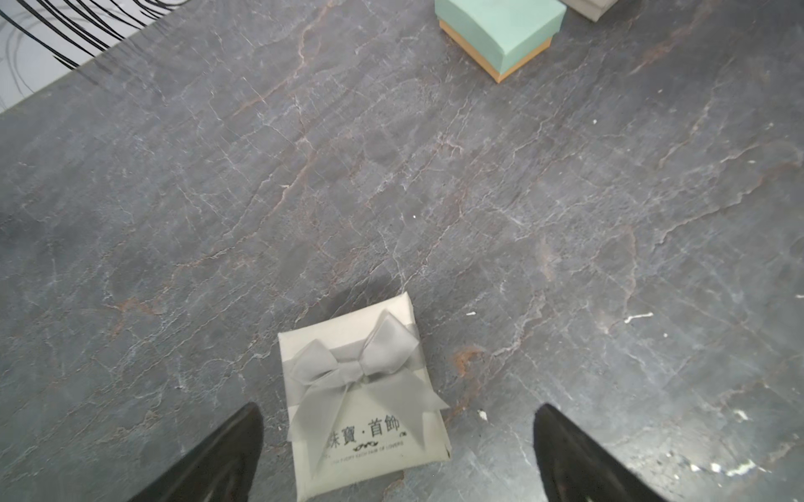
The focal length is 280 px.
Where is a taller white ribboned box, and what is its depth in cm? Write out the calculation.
Location: (364, 403)
Edges: (288, 415), (428, 375)
Size in the image = sqrt((428 - 288)^2 + (415 - 375)^2) = 146 px
Real size ≈ 7.1 cm
Depth = focal length * real size / size in the image = 280 * 7.1 / 146 = 13.6 cm
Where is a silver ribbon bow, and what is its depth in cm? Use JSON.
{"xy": [398, 389], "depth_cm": 13.3}
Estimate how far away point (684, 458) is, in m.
0.140
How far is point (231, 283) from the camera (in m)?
0.208
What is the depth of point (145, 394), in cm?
19.7
